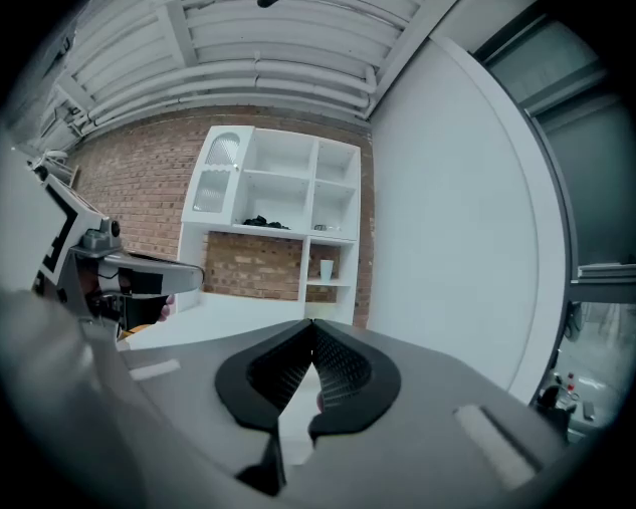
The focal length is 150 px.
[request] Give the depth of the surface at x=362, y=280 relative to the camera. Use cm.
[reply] 123.3 cm
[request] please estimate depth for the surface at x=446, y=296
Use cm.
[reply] 59.1 cm
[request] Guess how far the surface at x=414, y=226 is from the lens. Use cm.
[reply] 83.7 cm
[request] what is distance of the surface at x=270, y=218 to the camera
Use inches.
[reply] 39.6 in
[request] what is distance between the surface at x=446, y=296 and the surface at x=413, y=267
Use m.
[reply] 0.271 m
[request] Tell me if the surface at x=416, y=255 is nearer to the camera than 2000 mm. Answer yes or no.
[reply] yes
